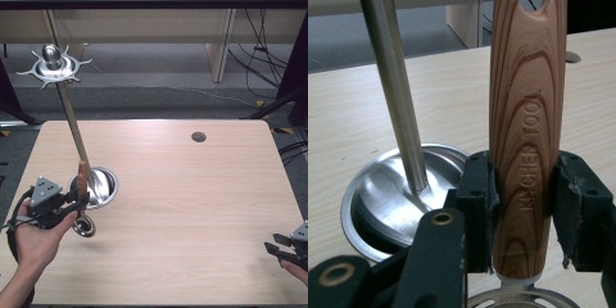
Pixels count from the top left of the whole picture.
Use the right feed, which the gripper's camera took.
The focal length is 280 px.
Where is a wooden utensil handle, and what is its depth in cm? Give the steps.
Location: (525, 129)
Endpoints: (489, 138), (558, 140)
Apparent span = sqrt((558 - 489)^2 + (140 - 138)^2) = 69 px
Real span: about 2.3 cm
Depth = focal length * real span / apparent span = 280 * 2.3 / 69 = 9.3 cm
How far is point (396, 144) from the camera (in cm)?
33.1
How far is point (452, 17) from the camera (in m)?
1.84
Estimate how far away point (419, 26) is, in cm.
191.4
